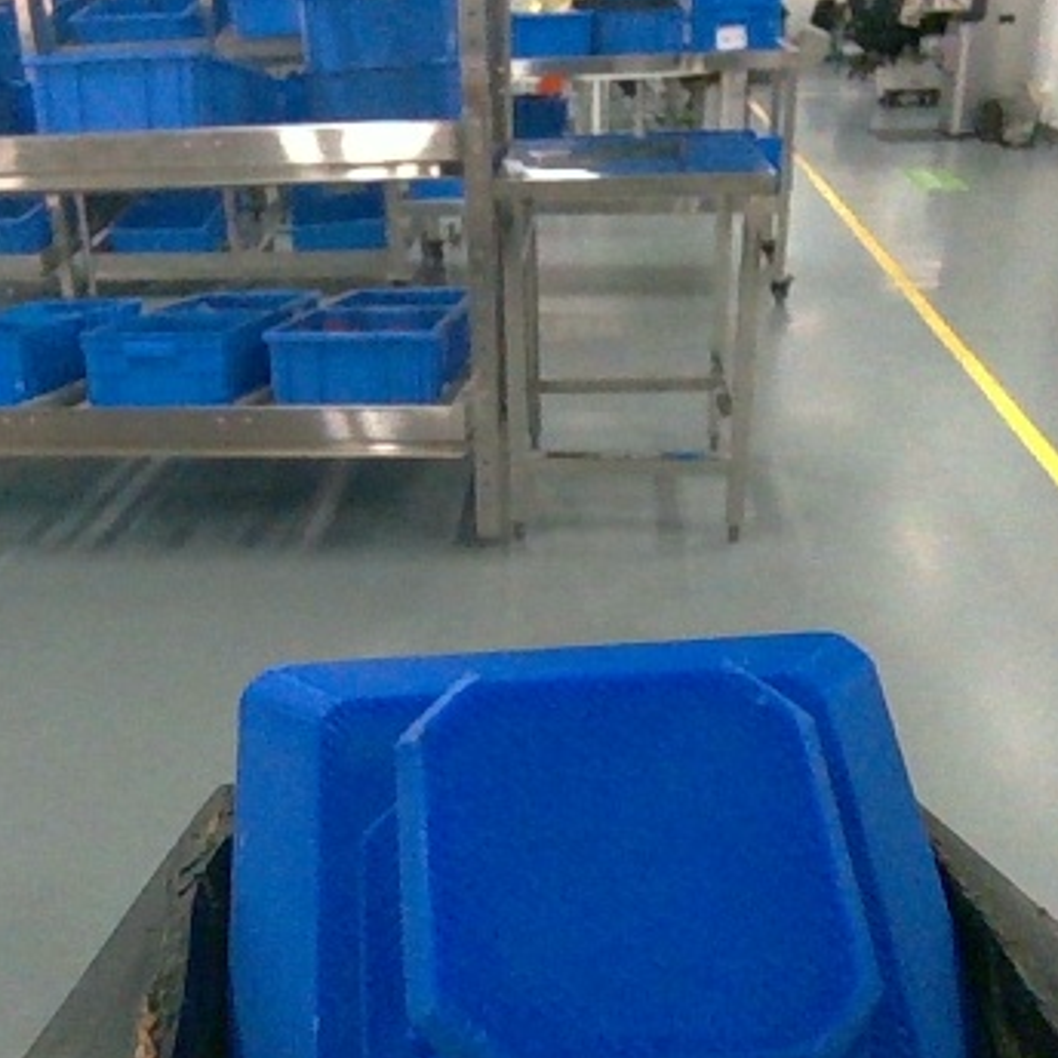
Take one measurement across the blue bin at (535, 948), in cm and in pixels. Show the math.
Physical span: about 4.3 cm
Opposite edges: (232, 948), (951, 948)
Span in the image = 951 - 232 = 719 px
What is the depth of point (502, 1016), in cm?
6.7
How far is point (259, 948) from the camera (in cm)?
7.3
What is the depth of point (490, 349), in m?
2.540
